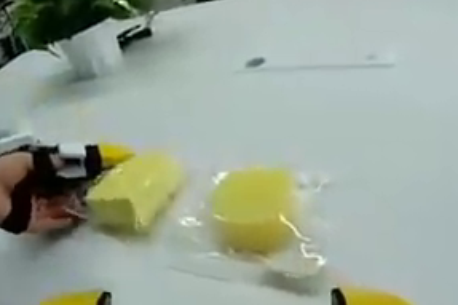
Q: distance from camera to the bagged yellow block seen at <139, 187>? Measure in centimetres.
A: 35 centimetres.
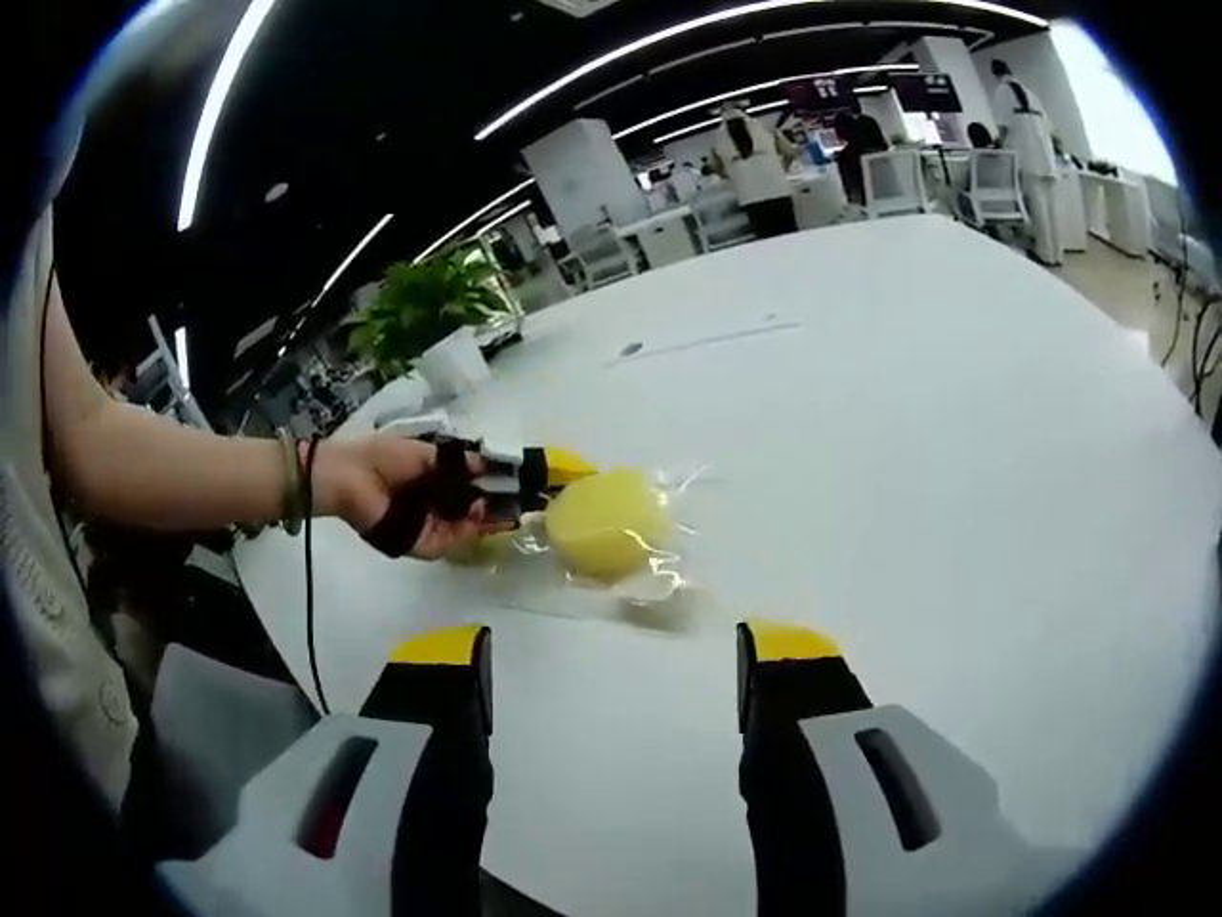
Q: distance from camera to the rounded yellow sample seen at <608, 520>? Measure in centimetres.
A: 25 centimetres.
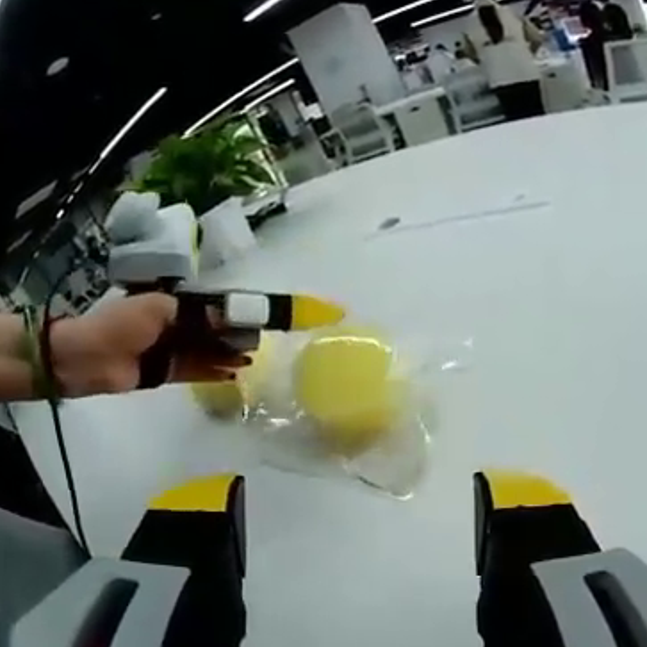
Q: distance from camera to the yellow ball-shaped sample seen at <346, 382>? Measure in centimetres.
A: 25 centimetres.
